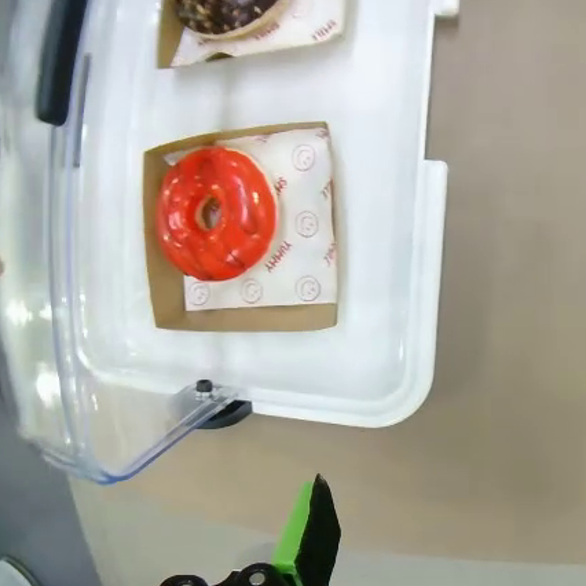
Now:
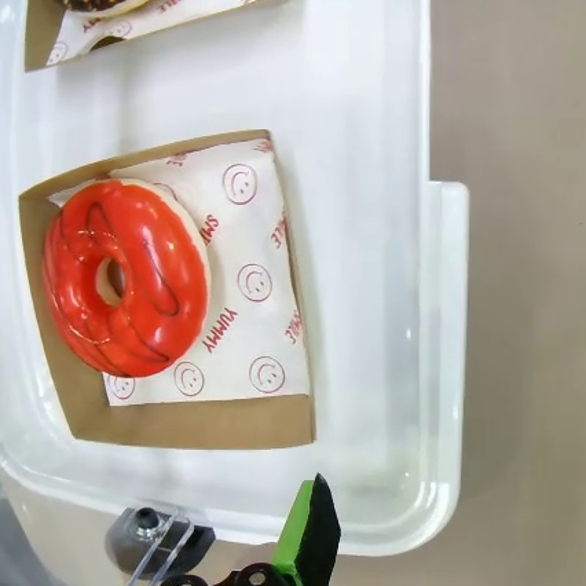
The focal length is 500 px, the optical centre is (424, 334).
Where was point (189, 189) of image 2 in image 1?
[268, 158]
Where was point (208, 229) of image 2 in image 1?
[279, 186]
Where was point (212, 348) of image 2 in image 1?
[271, 269]
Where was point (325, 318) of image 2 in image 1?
[351, 250]
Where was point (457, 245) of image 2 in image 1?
[438, 199]
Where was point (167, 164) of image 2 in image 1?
[255, 140]
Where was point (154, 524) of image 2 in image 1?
[209, 390]
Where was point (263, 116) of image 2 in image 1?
[323, 113]
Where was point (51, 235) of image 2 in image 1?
[168, 180]
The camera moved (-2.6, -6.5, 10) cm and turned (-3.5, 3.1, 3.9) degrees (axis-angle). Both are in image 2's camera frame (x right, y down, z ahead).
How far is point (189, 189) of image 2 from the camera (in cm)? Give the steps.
Same point in image 1: (268, 158)
Lens distortion: too large to triangulate
Depth by eye: about 20.1 cm
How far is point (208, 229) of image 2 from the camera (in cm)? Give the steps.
Same point in image 1: (279, 186)
Lens distortion: too large to triangulate
Depth by eye: about 21.1 cm
